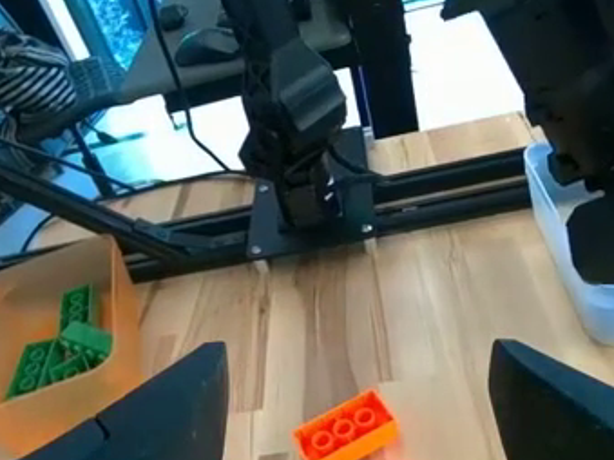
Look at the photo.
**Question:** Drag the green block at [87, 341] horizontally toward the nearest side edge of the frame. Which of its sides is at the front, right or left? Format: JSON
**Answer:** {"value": "left"}

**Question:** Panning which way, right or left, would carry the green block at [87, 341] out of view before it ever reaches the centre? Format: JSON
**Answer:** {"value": "right"}

